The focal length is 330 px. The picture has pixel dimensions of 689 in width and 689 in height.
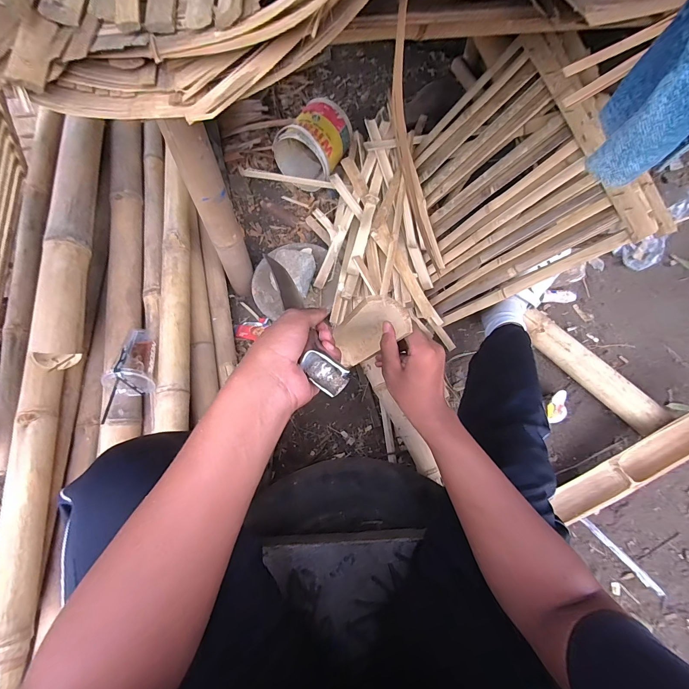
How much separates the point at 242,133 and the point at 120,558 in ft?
4.05

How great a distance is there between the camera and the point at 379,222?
855 mm

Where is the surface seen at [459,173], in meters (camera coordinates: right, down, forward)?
(0.283, -0.418, 0.826)

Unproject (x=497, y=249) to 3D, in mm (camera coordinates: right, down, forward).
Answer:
(343, -210, 749)

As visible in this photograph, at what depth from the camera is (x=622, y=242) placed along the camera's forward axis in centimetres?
58.3

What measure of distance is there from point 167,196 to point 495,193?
0.79 m

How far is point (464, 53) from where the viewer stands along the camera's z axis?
115.8cm

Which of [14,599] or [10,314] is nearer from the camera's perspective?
[14,599]

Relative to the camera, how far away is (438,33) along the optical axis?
0.48 metres

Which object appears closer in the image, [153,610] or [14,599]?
[153,610]

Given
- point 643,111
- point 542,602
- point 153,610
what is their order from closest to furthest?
point 643,111
point 153,610
point 542,602

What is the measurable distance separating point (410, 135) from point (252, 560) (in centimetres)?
102.3

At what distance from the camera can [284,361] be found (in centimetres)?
28.2

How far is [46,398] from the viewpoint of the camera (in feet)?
2.11

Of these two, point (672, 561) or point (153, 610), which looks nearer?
point (153, 610)

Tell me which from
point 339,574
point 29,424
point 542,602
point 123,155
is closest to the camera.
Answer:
point 542,602

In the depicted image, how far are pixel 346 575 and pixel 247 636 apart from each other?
190 mm

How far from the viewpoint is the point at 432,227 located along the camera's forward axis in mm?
876

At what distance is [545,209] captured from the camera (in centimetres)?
68.4

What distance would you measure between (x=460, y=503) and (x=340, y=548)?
21.8 centimetres

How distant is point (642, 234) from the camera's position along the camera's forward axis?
55.6 cm

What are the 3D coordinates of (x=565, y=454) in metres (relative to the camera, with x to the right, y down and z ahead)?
(0.548, 0.275, 0.819)

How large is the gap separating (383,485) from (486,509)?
0.876 ft
